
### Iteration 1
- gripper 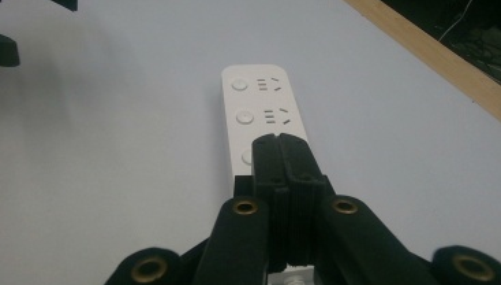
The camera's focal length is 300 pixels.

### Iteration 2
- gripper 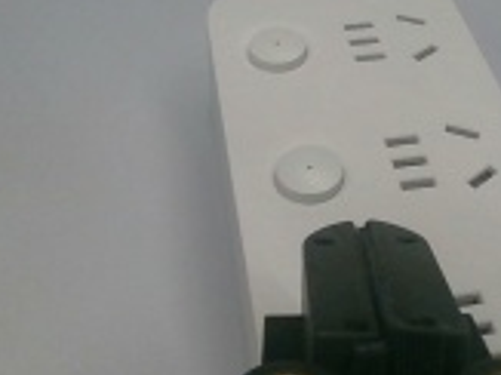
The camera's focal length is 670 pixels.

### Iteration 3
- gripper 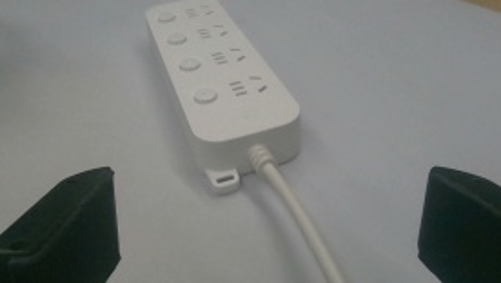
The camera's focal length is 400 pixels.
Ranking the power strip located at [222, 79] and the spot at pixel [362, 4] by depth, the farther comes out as the spot at pixel [362, 4].
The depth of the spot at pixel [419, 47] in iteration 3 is 0.35 m.
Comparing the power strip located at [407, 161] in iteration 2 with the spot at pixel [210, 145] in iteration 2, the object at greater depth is the spot at pixel [210, 145] in iteration 2.
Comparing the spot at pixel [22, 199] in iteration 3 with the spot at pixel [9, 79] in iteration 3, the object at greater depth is the spot at pixel [9, 79] in iteration 3.
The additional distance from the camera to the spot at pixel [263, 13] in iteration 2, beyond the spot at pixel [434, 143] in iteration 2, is 0.03 m.
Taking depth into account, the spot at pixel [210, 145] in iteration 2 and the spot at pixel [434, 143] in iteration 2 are 0.07 m apart.
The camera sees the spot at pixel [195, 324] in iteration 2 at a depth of 0.16 m.
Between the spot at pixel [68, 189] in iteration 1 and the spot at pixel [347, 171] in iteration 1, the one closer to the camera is the spot at pixel [68, 189] in iteration 1.
